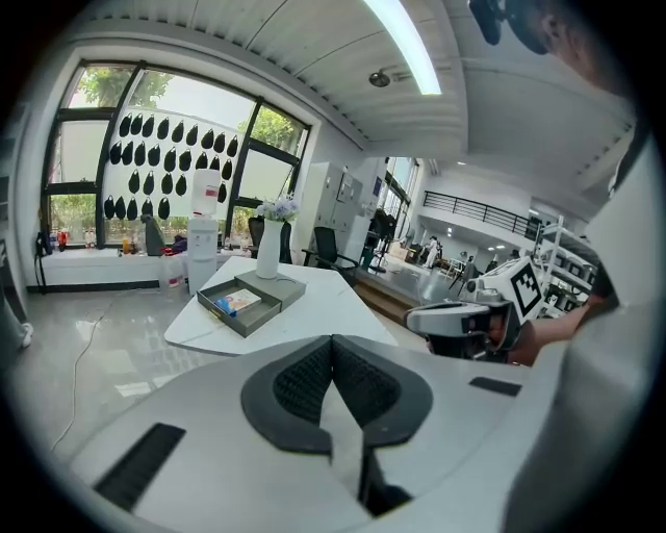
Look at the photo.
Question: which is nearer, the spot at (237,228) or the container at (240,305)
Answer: container at (240,305)

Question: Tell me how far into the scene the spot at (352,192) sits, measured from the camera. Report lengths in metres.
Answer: 2.44

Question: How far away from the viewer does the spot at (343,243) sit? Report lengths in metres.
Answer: 2.73

